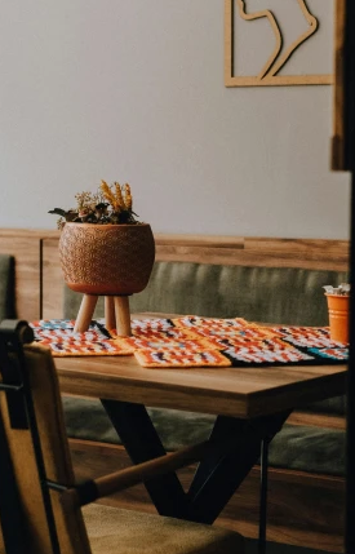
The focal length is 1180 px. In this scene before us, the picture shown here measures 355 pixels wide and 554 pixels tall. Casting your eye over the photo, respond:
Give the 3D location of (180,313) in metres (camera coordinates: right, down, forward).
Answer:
(0.01, 0.12, 3.80)

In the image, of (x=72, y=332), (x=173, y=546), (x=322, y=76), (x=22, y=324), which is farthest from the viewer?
(x=322, y=76)

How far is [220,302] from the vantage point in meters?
3.76

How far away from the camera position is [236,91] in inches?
153

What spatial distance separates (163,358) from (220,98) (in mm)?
1860

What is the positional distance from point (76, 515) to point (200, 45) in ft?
7.78

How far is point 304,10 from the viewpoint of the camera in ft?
12.3

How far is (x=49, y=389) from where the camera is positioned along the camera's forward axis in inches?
71.5

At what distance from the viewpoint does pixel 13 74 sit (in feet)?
14.1

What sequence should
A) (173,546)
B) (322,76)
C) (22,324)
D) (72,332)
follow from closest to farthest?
(22,324) → (173,546) → (72,332) → (322,76)

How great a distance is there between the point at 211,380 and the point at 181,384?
7 centimetres

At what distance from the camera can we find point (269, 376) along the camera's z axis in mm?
2101

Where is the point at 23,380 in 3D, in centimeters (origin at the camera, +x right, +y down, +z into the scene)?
(-24, 16, 181)

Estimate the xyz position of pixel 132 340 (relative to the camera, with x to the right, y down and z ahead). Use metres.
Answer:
(-0.09, 0.13, 2.46)

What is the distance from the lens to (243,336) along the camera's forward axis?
2.55 metres

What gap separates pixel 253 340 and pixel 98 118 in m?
1.84

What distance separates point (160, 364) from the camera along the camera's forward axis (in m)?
2.15

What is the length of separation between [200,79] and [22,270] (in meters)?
0.93

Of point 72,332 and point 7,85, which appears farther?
point 7,85

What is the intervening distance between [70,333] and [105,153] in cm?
170

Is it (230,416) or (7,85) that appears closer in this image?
(230,416)

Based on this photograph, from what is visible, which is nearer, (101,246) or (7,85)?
(101,246)

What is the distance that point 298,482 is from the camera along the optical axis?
10.1 feet
